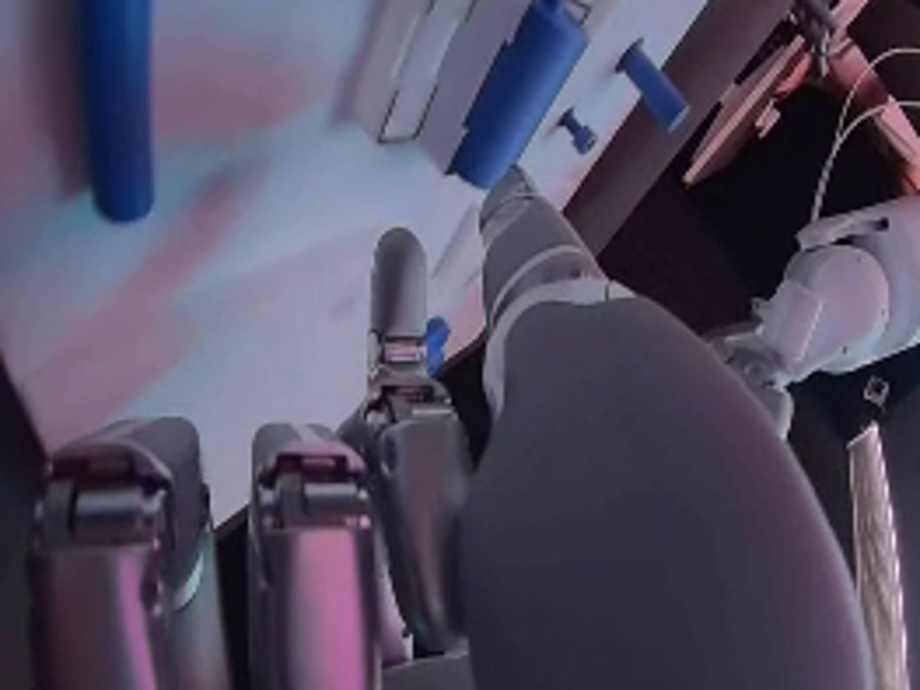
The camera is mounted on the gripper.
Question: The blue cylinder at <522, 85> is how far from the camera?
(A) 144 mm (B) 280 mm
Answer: A

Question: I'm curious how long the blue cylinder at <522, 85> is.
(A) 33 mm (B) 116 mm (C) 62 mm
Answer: C

